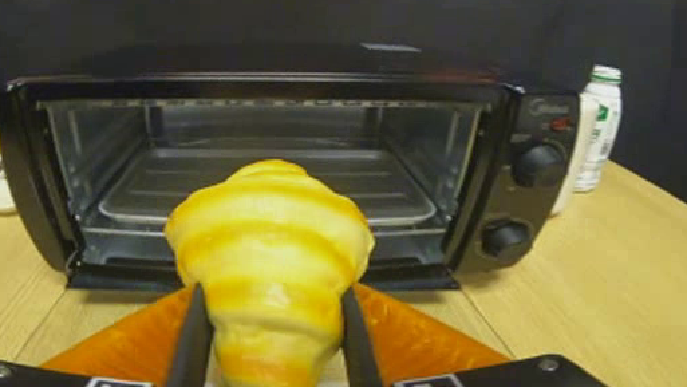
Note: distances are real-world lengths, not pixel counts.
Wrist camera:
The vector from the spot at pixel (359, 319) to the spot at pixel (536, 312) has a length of 241 millimeters.
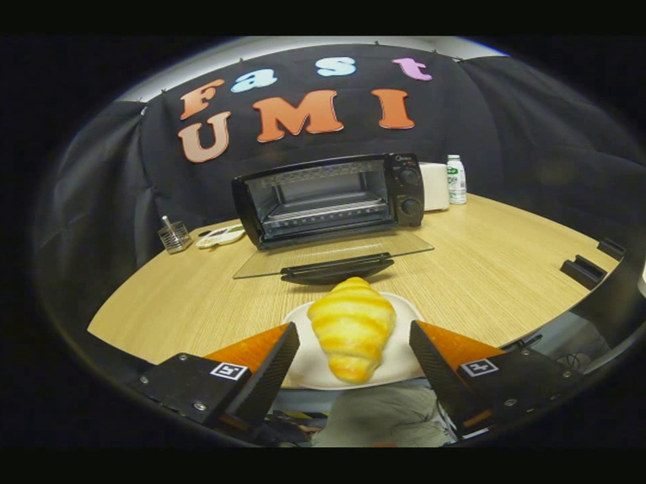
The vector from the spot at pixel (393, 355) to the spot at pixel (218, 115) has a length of 1110 millimeters.
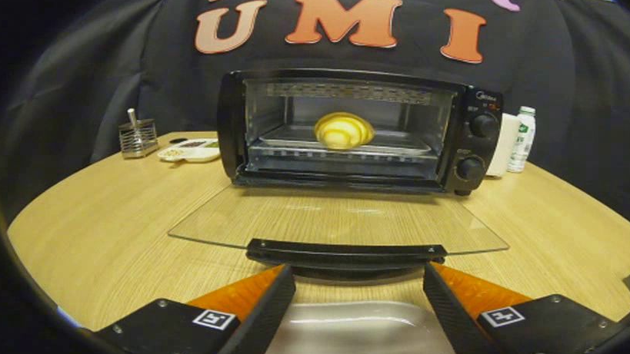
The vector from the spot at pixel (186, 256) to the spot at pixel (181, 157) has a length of 348 millimeters.
